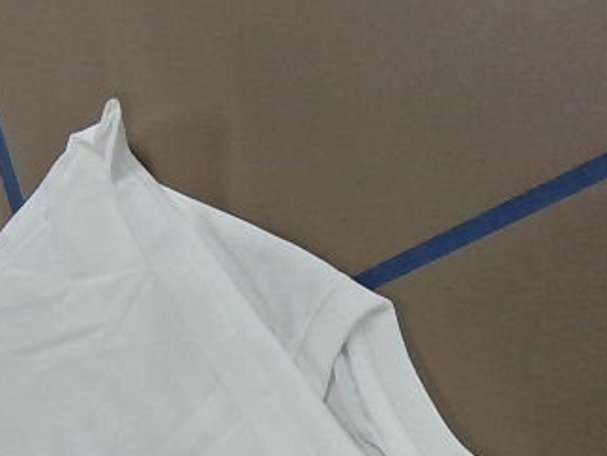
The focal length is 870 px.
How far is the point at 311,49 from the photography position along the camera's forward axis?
438 millimetres

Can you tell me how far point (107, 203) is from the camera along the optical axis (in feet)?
1.541

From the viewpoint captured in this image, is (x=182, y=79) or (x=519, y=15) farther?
(x=182, y=79)

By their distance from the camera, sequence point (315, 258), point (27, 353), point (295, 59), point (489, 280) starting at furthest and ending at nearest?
point (27, 353) → point (295, 59) → point (315, 258) → point (489, 280)

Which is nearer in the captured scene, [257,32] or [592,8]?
[592,8]

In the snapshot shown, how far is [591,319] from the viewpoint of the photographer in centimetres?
35.8

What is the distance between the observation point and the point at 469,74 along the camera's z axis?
15.75 inches

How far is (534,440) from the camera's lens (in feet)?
1.179

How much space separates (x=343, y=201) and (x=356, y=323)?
0.195 feet

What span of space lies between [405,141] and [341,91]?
0.043m

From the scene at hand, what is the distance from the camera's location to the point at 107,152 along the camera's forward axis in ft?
1.552

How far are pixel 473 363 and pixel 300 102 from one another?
0.506ft

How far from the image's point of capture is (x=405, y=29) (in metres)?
0.417

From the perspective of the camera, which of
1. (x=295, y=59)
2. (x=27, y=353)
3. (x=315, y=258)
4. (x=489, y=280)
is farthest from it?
(x=27, y=353)

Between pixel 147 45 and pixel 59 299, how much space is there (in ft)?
0.479

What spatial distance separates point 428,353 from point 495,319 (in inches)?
1.33

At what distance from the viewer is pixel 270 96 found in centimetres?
44.3

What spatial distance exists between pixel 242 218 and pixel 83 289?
0.333 feet

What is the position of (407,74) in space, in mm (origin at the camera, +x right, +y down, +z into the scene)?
(49, -71, 413)

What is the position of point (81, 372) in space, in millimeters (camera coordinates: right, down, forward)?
(-119, 77, 461)

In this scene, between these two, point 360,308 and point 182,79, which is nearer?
point 360,308

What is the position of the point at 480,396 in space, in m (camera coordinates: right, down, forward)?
(0.077, 0.073, 0.372)

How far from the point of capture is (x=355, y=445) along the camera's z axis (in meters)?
0.387
